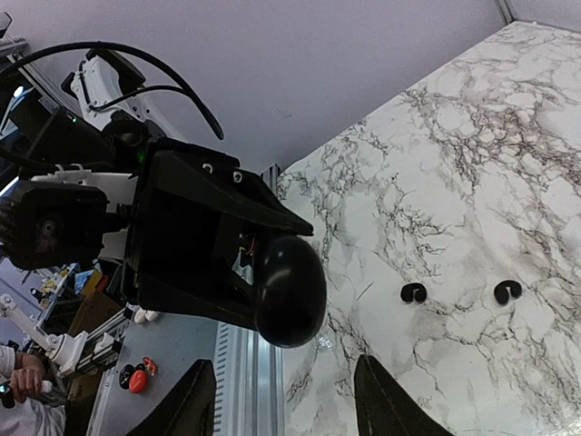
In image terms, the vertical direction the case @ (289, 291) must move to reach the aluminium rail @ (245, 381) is down.
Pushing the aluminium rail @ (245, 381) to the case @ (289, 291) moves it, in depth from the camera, closer
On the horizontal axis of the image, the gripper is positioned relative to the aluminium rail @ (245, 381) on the right.
